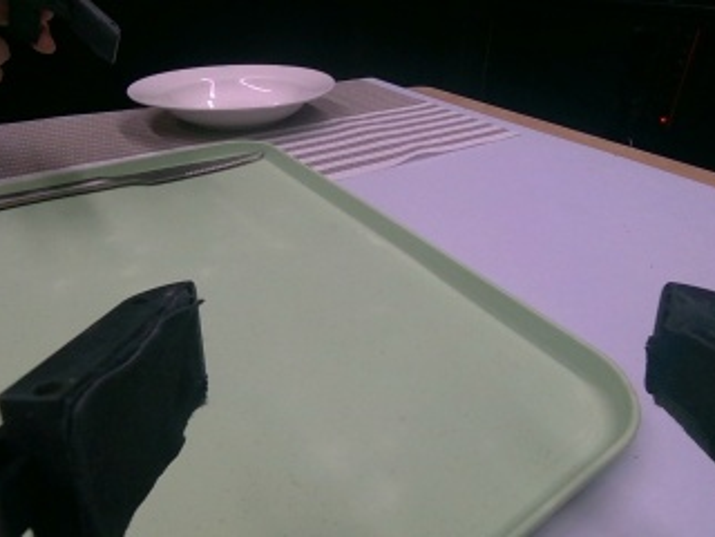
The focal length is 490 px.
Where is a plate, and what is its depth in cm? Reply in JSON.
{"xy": [220, 95], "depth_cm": 56.5}
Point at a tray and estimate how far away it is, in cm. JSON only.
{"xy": [412, 415], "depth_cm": 18.7}
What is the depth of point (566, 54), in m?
1.519
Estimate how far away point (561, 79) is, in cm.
155.3
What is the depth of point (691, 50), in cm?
131.1
